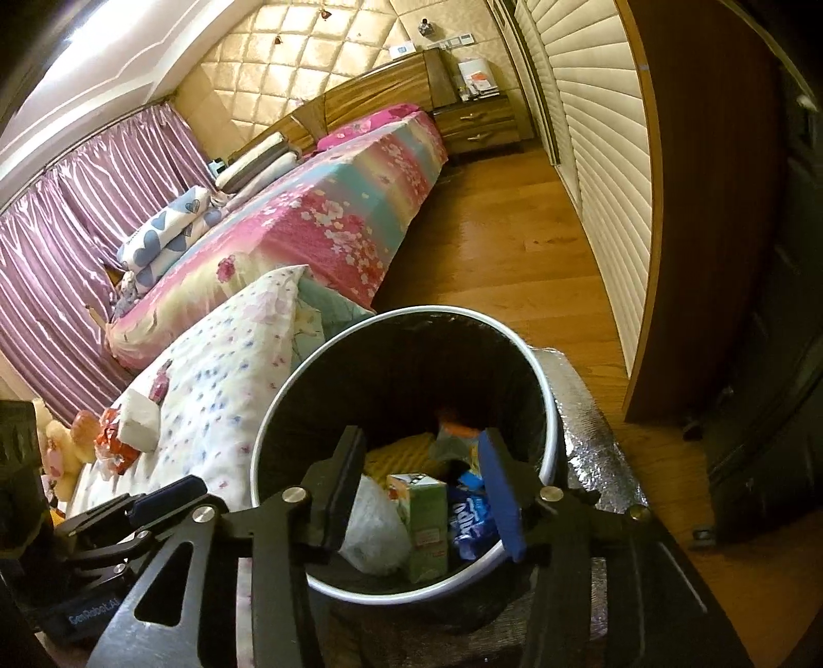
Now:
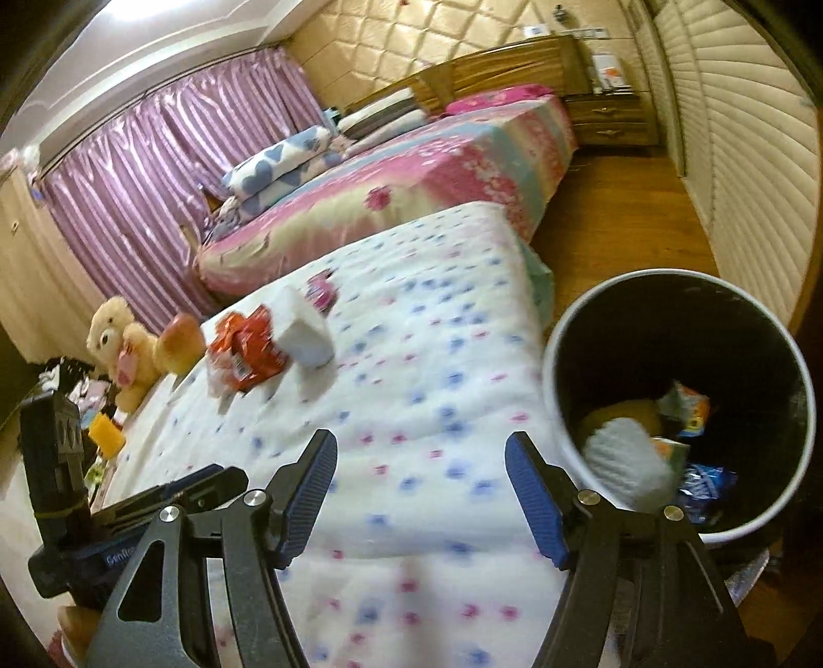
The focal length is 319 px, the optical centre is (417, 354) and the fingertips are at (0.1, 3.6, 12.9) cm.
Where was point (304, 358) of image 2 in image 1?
[140, 447]
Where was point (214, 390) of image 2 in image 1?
[105, 476]
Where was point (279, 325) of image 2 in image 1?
[120, 423]
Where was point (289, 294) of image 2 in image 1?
[130, 394]
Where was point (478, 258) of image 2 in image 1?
[240, 342]
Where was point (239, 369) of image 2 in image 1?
[115, 457]
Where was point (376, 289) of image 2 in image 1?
[185, 380]
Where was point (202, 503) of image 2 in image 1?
[94, 544]
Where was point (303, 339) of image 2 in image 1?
[135, 433]
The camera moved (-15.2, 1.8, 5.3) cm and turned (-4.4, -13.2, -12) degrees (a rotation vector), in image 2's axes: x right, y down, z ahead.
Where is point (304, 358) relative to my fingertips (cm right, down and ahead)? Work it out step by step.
In image 1: (140, 447)
Lens distortion: too large to triangulate
Estimated depth ≈ 23.6 cm
Right of the camera ≈ -8.8 cm
Down from the camera ≈ 0.4 cm
From the fingertips = (right, down, depth) − fingertips = (-8.8, 0.4, 23.6) − (0.1, 3.6, 12.9) = (-8.9, -3.2, 10.7) cm
Between the fingers? no
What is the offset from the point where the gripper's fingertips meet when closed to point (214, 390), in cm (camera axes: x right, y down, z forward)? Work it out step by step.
In image 1: (105, 476)
Lens distortion: too large to triangulate
Estimated depth ≈ 27.5 cm
Right of the camera ≈ -20.6 cm
Down from the camera ≈ 3.7 cm
From the fingertips = (right, down, depth) − fingertips = (-20.6, 3.7, 27.5) − (0.1, 3.6, 12.9) = (-20.7, 0.1, 14.6) cm
Between the fingers? no
